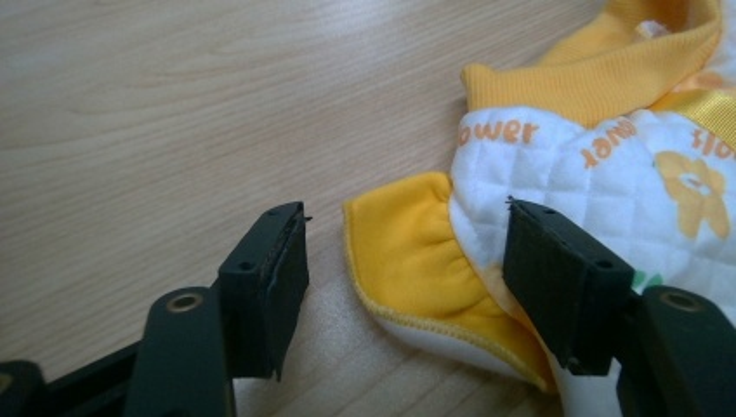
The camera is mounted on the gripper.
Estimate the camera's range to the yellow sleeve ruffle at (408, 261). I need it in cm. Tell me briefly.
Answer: Depth: 9.6 centimeters.
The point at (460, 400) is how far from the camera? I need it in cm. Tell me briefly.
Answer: Its depth is about 9.8 centimeters.
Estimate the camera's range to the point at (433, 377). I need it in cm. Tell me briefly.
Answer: Roughly 10.0 centimeters from the viewpoint.
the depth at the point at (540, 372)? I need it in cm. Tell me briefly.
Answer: Looks like 9.4 centimeters.
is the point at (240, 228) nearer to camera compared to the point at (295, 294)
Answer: Nope
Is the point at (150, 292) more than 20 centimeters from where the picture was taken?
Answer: Nope
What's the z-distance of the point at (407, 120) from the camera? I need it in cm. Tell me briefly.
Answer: Around 13.6 centimeters.
